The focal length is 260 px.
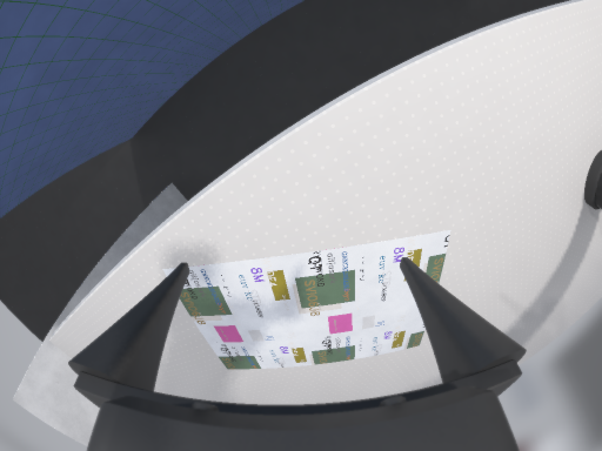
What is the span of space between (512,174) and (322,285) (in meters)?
0.23

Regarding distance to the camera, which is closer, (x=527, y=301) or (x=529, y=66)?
(x=529, y=66)

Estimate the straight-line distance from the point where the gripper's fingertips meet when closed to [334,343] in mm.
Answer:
261

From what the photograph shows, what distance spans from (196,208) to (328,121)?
129 mm

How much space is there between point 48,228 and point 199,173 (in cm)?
136.9

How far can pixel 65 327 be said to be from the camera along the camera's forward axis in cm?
32.0

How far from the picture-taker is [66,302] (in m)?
1.64

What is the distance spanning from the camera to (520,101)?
160 mm

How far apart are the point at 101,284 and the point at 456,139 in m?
0.42

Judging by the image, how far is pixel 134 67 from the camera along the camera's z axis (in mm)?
459

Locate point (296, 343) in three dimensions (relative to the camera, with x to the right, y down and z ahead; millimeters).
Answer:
(-5, 153, 312)

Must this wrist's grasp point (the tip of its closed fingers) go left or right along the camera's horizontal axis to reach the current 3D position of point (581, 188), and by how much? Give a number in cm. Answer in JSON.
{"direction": "right", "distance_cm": 39.1}

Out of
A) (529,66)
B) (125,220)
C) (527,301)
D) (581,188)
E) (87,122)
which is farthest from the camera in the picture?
(125,220)

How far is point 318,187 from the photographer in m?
0.20

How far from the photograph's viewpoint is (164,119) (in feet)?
3.24

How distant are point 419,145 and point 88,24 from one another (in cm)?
46.9

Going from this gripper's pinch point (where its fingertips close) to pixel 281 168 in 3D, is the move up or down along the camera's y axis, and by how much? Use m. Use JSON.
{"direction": "up", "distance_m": 0.060}

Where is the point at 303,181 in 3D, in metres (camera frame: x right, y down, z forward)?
(0.002, -0.034, 0.201)

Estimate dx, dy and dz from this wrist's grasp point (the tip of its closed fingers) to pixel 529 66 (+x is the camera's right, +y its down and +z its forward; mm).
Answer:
(215, -164, 41)

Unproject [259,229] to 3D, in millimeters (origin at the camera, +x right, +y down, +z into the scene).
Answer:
(-36, 4, 222)

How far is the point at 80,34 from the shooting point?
0.21m

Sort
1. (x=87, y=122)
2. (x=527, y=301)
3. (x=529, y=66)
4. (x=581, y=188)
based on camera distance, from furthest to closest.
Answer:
(x=87, y=122) → (x=527, y=301) → (x=581, y=188) → (x=529, y=66)

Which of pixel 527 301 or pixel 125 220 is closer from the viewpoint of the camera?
pixel 527 301

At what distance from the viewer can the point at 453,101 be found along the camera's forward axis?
16.7 cm

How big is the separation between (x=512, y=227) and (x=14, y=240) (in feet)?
9.74

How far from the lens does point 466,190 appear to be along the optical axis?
208mm

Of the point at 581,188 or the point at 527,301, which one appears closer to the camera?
the point at 581,188
